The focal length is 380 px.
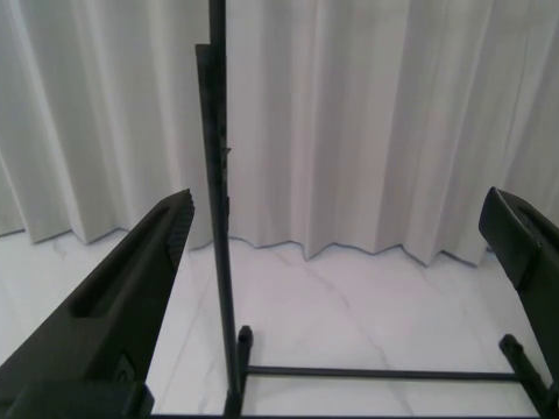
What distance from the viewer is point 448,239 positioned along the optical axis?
127.8cm

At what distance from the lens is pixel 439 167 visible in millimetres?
1146

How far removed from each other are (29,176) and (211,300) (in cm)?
73.7

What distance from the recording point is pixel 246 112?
3.775ft

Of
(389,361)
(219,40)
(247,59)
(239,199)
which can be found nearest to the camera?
(219,40)

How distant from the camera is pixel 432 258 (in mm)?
1266

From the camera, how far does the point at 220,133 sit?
19.04 inches

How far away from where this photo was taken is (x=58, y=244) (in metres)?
1.343

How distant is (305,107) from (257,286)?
0.567m

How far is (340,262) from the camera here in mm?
1290

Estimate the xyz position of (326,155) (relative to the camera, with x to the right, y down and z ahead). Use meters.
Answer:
(0.152, -0.170, 1.182)

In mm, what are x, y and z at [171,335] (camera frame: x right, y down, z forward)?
(-278, 331, 999)

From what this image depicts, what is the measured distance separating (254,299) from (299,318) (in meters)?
0.152

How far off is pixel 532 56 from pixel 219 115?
0.962 meters

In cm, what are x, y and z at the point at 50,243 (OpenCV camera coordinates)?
(-78.6, 12.0, 134.8)

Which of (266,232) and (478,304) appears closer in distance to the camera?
(478,304)

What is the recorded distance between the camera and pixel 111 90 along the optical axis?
1.150 metres

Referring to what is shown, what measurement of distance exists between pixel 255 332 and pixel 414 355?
16.57 inches

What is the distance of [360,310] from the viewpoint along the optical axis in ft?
3.585

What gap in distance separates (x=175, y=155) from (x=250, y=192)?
0.265 metres

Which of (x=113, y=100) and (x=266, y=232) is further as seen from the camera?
(x=266, y=232)

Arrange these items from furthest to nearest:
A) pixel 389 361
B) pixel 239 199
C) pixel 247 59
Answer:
pixel 239 199 > pixel 247 59 > pixel 389 361
